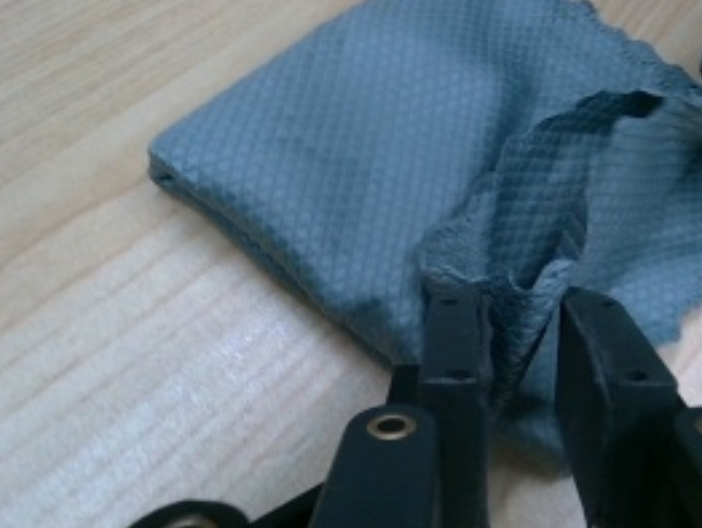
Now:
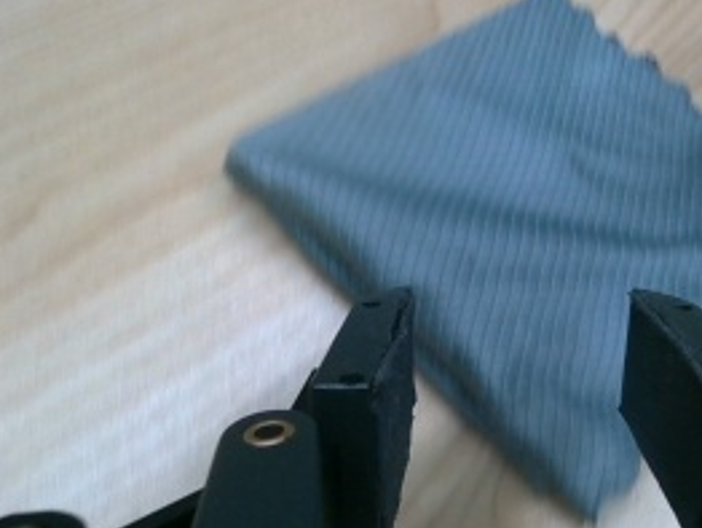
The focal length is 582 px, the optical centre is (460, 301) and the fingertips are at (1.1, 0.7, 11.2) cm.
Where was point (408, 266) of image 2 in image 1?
[355, 274]
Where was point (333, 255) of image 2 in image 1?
[278, 264]
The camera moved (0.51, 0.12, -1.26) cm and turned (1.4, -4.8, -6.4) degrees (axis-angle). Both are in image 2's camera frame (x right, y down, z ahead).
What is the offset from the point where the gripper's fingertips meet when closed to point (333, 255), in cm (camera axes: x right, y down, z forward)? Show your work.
In image 1: (278, 264)
Lens distortion: small
With the camera's turn undone = (278, 264) rotated by (-1.4, 4.8, 6.4) degrees = (335, 262)
Shift in y = 262 - 255 = 7 px, too small to triangulate
Depth: about 14.1 cm
Right of the camera = (x - centre x) * depth / focal length = (333 - 460) * 14.1 / 582 = -3.1 cm
Down from the camera = (y - centre y) * depth / focal length = (255 - 301) * 14.1 / 582 = -1.1 cm
From the fingertips = (right, down, depth) - fingertips = (-3.1, -1.1, 14.1) - (1.1, 0.7, 11.2) = (-4.2, -1.8, 2.9) cm
Between the fingers? no
